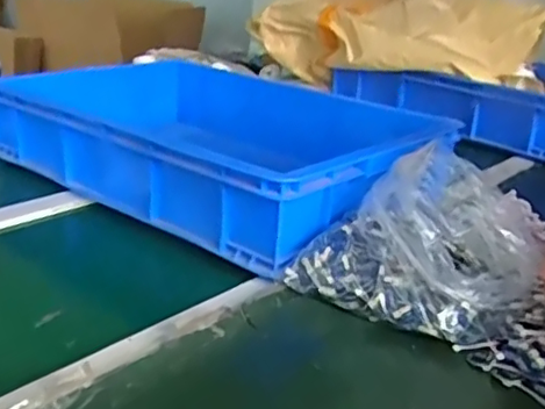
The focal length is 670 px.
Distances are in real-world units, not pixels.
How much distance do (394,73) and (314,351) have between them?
2.996 feet

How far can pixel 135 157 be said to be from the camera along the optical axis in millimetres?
818

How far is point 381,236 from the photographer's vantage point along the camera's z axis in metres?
0.705

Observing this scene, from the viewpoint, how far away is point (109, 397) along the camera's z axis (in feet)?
1.682

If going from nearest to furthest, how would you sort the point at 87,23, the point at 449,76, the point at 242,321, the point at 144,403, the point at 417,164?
the point at 144,403 < the point at 242,321 < the point at 417,164 < the point at 449,76 < the point at 87,23

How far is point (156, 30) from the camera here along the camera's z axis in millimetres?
2300

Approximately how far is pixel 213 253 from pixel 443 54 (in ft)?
2.528

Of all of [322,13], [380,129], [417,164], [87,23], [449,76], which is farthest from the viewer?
[87,23]

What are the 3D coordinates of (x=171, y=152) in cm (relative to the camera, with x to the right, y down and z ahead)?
(-11.6, -5.9, 76.5)

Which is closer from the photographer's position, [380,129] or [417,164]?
[417,164]

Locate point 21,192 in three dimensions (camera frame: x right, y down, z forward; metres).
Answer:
(-0.395, -0.019, 1.037)

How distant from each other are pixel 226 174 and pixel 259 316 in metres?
0.161

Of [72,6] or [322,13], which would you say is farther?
[72,6]

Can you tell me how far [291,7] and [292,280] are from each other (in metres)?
0.972

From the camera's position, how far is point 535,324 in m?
0.668

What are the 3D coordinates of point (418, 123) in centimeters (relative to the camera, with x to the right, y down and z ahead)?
(20.7, -11.5, 96.1)

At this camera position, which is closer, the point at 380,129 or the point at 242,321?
the point at 242,321

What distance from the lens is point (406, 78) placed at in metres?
1.386

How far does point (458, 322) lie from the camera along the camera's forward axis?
25.22 inches

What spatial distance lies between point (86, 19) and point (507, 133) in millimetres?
1704

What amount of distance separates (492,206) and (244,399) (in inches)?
14.99

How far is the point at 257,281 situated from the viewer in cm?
70.0

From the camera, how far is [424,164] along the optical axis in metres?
0.773
